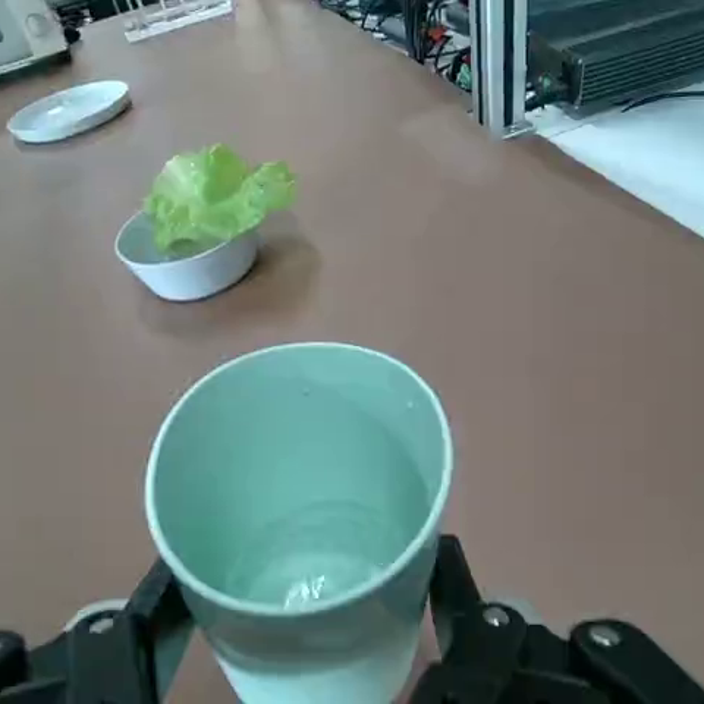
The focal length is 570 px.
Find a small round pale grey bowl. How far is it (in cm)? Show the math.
Location: (195, 277)
Endpoints: (116, 249), (246, 271)
Apparent size = sqrt((246 - 116)**2 + (271 - 249)**2) = 132 px
Real size ~ 10.6 cm
Distance from the camera = focal length * real size / apparent size = 570 * 10.6 / 132 = 45.8 cm
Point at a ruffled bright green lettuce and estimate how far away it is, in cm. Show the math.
Location: (206, 198)
Endpoints: (149, 215), (289, 170)
Apparent size = sqrt((289 - 149)**2 + (215 - 170)**2) = 147 px
Real size ~ 13.2 cm
Distance from the camera = focal length * real size / apparent size = 570 * 13.2 / 147 = 51.2 cm
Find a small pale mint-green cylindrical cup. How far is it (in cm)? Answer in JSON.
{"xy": [299, 475], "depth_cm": 16.8}
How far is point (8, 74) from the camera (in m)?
1.150
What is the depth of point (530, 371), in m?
0.351
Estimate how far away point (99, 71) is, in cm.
104.2
